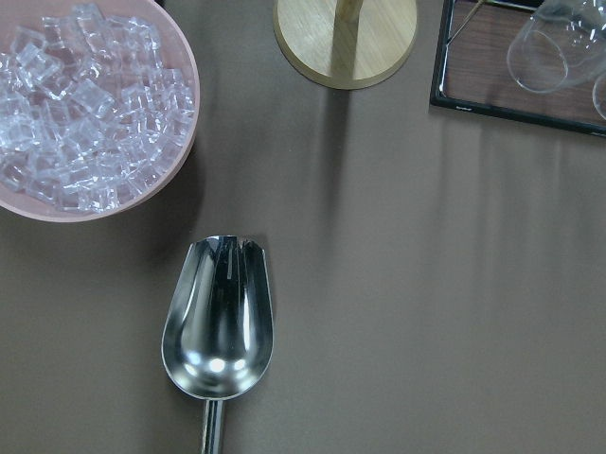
camera to point <571, 430> distance pls
Answer in a sentence.
Answer: Its depth is about 17.1in.
Which is nearer in depth, point <132, 205> or point <463, 195>? Answer in a sentence.
Answer: That would be point <132, 205>.
From where this photo was taken, how far away is point <139, 233>? Tell me briefly.
Answer: 16.8in, roughly.
Is the camera more than 10in away from point <338, 399>? True or false?
Answer: True.
So how far away from us is point <433, 203> in this picture? Answer in a sentence.
Answer: The camera is 17.5in from point <433, 203>.
Depth reading at point <228, 380>? Tell me briefly.
Answer: Roughly 15.0in from the viewpoint.
